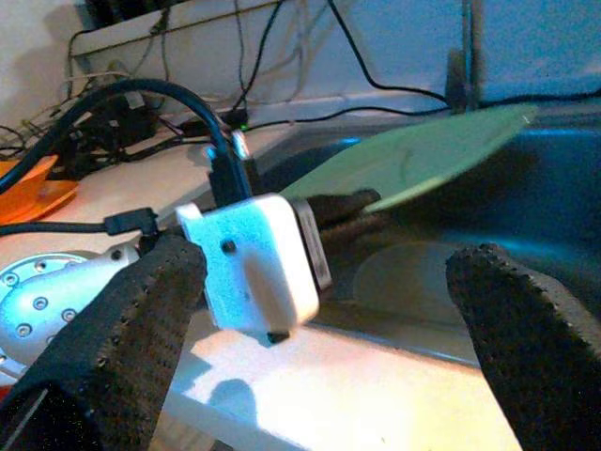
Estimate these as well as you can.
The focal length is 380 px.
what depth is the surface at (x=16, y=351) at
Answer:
15.8 cm.
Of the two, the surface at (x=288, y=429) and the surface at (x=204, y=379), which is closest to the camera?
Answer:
The surface at (x=288, y=429).
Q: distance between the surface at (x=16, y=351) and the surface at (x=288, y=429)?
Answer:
12.7 cm.
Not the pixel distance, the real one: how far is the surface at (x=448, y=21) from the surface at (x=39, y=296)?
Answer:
56.4 cm.
